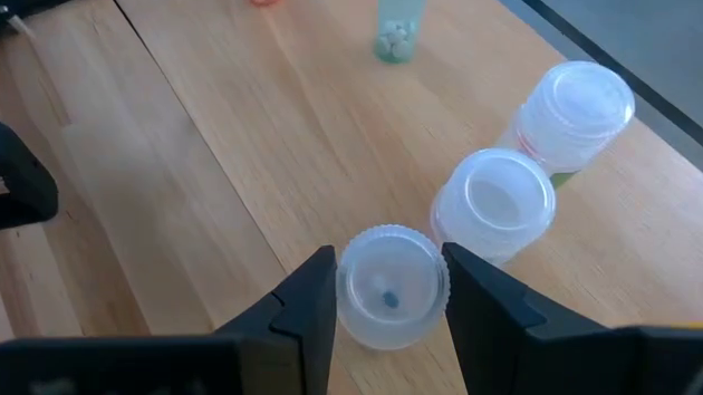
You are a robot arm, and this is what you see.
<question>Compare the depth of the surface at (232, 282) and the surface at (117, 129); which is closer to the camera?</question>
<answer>The surface at (232, 282).</answer>
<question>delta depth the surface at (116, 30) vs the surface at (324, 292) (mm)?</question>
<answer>Roughly 328 mm.</answer>
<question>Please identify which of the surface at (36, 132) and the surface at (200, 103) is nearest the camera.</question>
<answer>The surface at (200, 103).</answer>
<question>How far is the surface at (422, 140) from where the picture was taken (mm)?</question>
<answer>Roughly 182 mm.</answer>
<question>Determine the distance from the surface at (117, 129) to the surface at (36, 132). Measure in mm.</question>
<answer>Roughly 79 mm.</answer>
